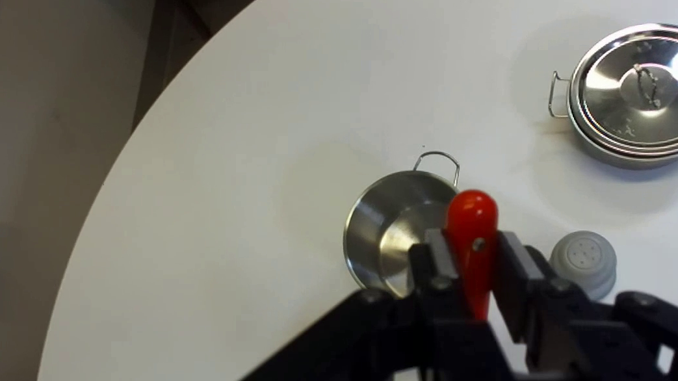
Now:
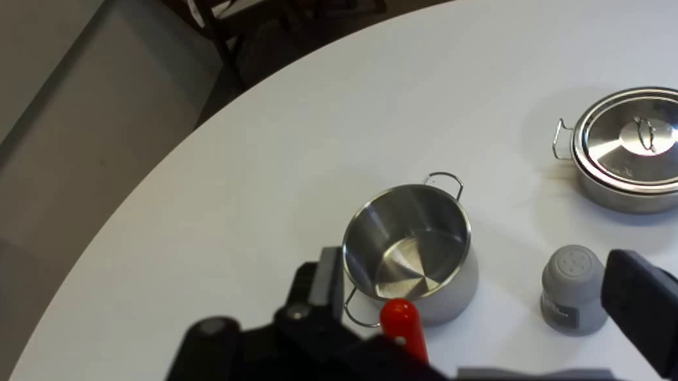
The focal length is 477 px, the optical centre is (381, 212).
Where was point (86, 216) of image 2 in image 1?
[57, 177]
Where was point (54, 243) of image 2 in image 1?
[32, 212]
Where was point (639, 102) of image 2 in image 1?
[639, 44]
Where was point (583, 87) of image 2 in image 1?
[573, 19]
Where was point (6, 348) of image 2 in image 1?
[17, 321]
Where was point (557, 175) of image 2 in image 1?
[552, 130]
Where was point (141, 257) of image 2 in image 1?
[131, 255]
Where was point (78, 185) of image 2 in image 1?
[38, 147]
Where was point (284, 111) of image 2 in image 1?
[246, 73]
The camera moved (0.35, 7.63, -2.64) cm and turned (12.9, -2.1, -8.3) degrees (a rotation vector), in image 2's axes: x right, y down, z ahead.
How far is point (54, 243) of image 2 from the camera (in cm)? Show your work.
In image 1: (32, 212)
Lens distortion: small
Without the rotation = (32, 212) rotated by (-12.9, 2.1, 8.3) degrees = (50, 270)
Parallax in y = 270 - 243 = 27 px
Pixels from centre = 270 - 212 = 58 px
Depth = (focal length * move down - pixels from centre * move ahead) / parallax = (477 * 7.63 - 58 * (-2.64)) / 27 = (3639.51 - (-153.12)) / 27 = 3792.63 / 27 = 140.5 cm
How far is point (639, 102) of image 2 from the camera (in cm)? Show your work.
In image 1: (639, 44)
Lens distortion: small
Without the rotation = (639, 44) rotated by (-12.9, 2.1, 8.3) degrees = (664, 194)
Parallax in y = 194 - 102 = 92 px
Pixels from centre = 194 - 212 = -18 px
Depth = (focal length * move down - pixels from centre * move ahead) / parallax = (477 * 7.63 - (-18) * (-2.64)) / 92 = (3639.51 - 47.52) / 92 = 3591.99 / 92 = 39.0 cm
